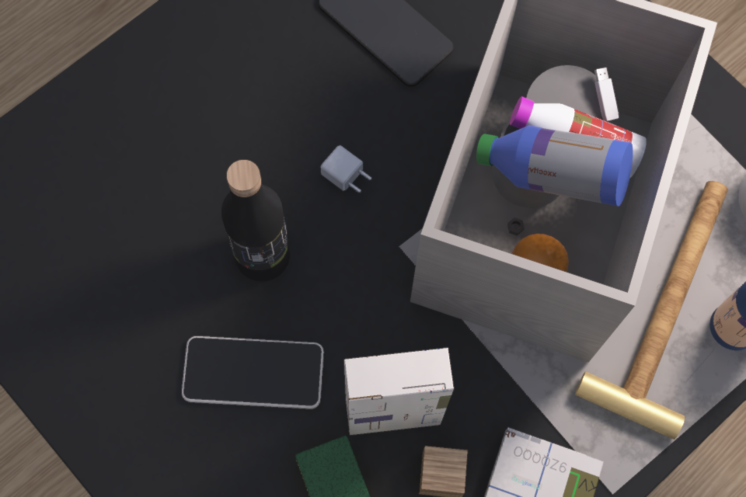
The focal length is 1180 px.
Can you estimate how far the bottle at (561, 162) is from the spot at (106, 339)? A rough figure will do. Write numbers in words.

fifty-one centimetres

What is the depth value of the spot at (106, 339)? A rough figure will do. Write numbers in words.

one hundred twenty-six centimetres

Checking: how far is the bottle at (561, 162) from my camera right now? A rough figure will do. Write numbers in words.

one hundred eleven centimetres

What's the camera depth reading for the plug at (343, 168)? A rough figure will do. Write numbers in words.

one hundred twenty-nine centimetres

